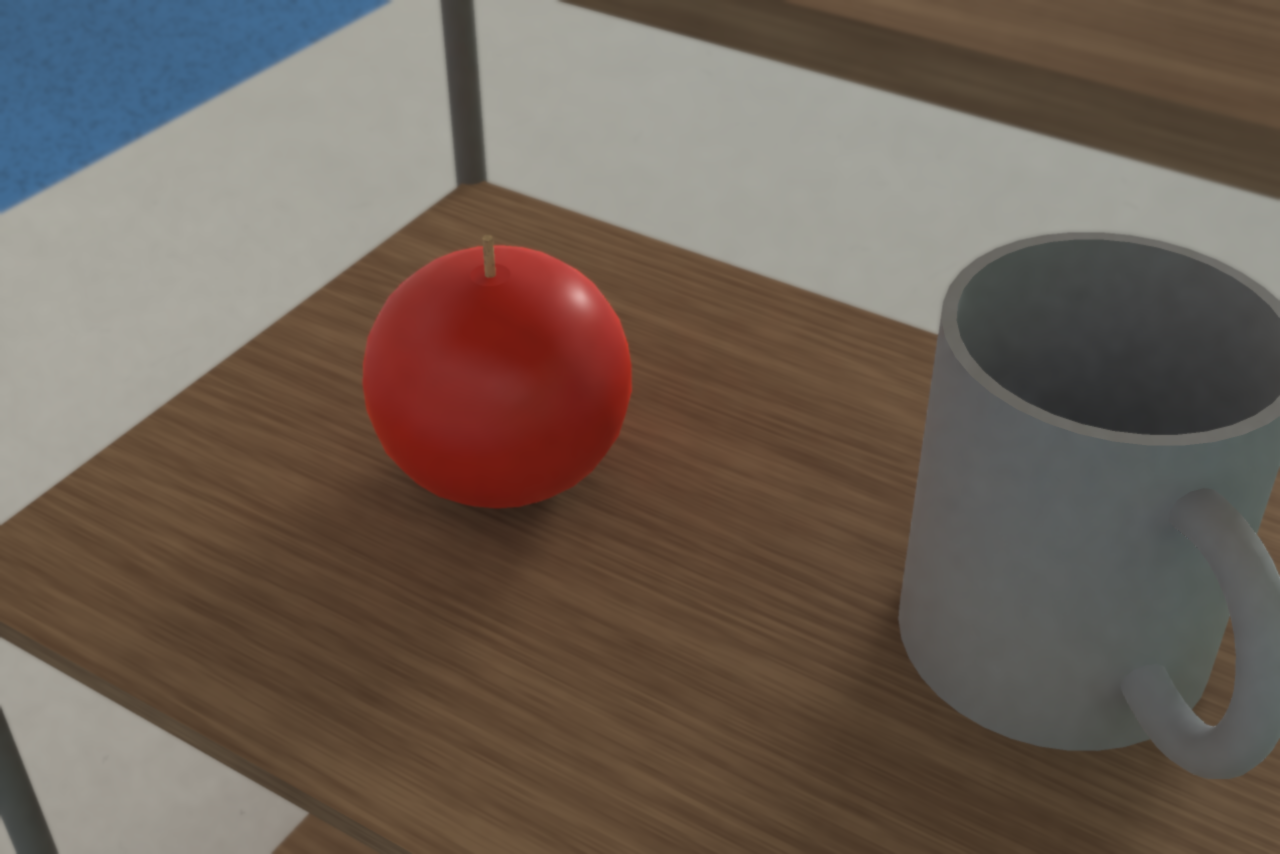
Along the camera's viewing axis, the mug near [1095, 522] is 30 centimetres out.
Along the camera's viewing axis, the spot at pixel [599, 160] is 94 centimetres out.
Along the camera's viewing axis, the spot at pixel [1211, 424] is 35 centimetres out.
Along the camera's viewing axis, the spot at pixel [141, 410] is 76 centimetres out.
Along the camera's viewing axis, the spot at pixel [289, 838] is 57 centimetres out.
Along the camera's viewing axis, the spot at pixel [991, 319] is 35 centimetres out.
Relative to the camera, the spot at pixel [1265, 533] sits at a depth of 39 centimetres.
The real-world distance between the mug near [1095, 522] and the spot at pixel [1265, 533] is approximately 11 centimetres.
